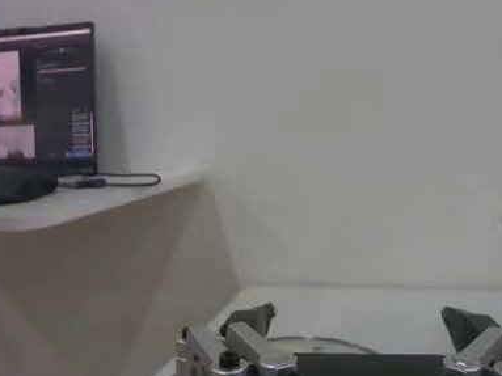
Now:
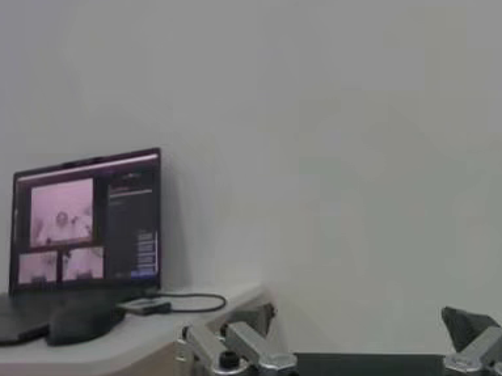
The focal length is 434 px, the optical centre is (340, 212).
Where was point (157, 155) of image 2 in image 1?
[90, 30]
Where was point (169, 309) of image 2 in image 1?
[103, 184]
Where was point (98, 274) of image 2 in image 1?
[30, 153]
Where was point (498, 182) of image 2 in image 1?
[434, 83]
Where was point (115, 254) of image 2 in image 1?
[48, 134]
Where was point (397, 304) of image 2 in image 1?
[330, 196]
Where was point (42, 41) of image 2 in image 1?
out of view
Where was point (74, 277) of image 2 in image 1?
[3, 155]
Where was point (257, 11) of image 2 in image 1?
out of view
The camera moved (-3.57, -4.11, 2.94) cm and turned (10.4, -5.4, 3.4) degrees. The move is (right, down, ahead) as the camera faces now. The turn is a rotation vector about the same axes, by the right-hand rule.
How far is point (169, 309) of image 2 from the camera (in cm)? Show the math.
Match in image 1: (103, 184)
Lens distortion: small
Without the rotation = (103, 184) rotated by (-10.4, 5.4, -3.4) degrees = (153, 275)
Disparity in y = 275 - 309 = -34 px
Pixels from centre = 275 - 212 = 63 px
Depth = (focal length × move down - pixels from centre × move ahead) / disparity = (434 × (-4.11) - 63 × 2.94) / (-34) = (-1783.74 - 185.22) / (-34) = -1968.96 / (-34) = 57.9 cm
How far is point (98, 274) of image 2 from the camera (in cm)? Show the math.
Match in image 1: (30, 153)
Lens distortion: small
Without the rotation = (30, 153) rotated by (-10.4, 5.4, -3.4) degrees = (89, 249)
Disparity in y = 249 - 274 = -25 px
Pixels from centre = 249 - 212 = 37 px
Depth = (focal length × move down - pixels from centre × move ahead) / disparity = (434 × (-4.11) - 37 × 2.94) / (-25) = (-1783.74 - 108.78) / (-25) = -1892.52 / (-25) = 75.7 cm
